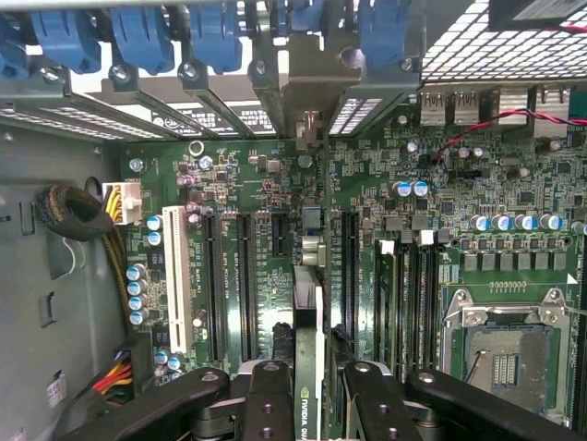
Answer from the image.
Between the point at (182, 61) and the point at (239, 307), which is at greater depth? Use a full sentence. Between the point at (182, 61) and the point at (239, 307), the more distant from the lens is the point at (239, 307).
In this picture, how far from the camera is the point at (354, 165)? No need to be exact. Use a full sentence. In this image, the depth of the point at (354, 165) is roughly 8 inches.
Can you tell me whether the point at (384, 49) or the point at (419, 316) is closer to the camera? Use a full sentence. Of the point at (384, 49) and the point at (419, 316), the shallower in depth is the point at (384, 49).
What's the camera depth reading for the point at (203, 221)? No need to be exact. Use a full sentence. The point at (203, 221) sits 8 inches from the camera.
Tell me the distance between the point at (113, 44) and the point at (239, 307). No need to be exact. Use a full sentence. Measured point to point, the point at (113, 44) and the point at (239, 307) are 6 inches apart.
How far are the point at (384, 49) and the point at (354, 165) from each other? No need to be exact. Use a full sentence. The vector from the point at (384, 49) to the point at (354, 165) has a length of 5 inches.
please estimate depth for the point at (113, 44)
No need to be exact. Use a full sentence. Seen from the camera, the point at (113, 44) lies at a depth of 4 inches.
